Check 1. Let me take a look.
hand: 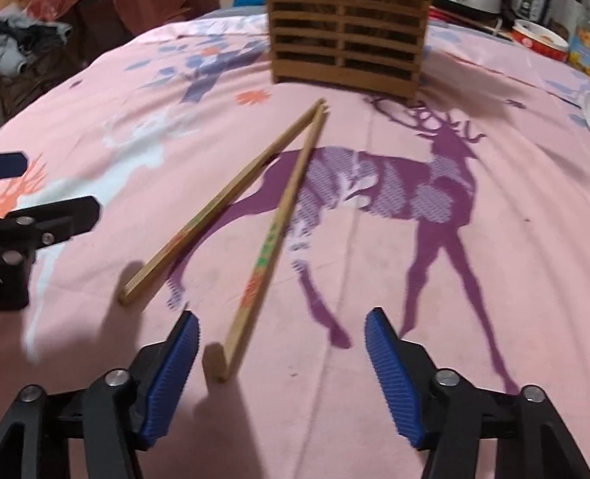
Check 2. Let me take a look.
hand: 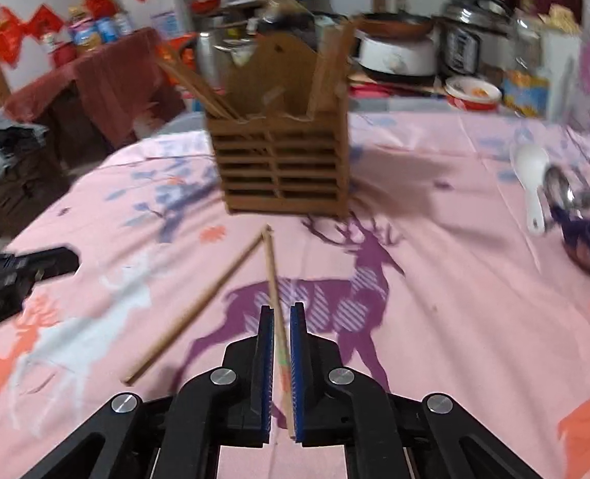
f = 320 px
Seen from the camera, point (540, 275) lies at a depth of 23.1 centimeters.
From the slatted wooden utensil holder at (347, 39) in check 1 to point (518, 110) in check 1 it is 19.6 centimeters.
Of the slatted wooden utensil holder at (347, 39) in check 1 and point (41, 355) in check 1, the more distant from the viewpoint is the slatted wooden utensil holder at (347, 39) in check 1.
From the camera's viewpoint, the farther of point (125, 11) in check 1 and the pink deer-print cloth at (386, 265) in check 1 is point (125, 11) in check 1.
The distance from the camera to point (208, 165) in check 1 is 20.2 centimeters.
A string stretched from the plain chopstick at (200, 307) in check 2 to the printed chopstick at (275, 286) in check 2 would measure 6.9 centimeters.
